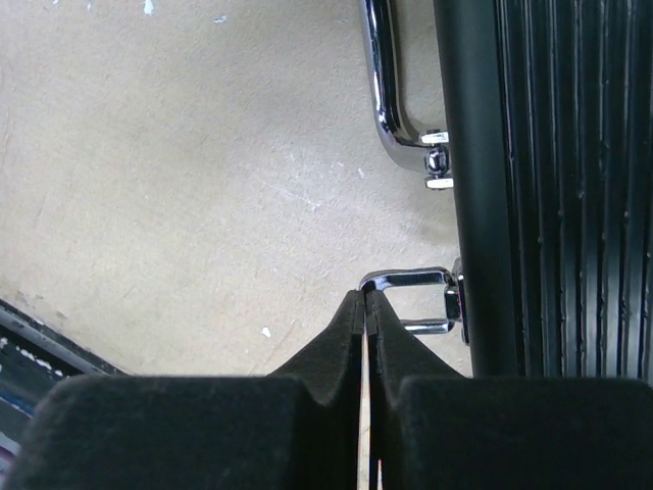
Prompt: Along the viewing direction, how far away is the handle at [389, 92]?
Response: 167 mm.

Prompt: Estimate the distance between the camera and point [481, 190].
Response: 106 mm.

Prompt: What depth does the camera see point [221, 232] at?
Response: 233 mm.

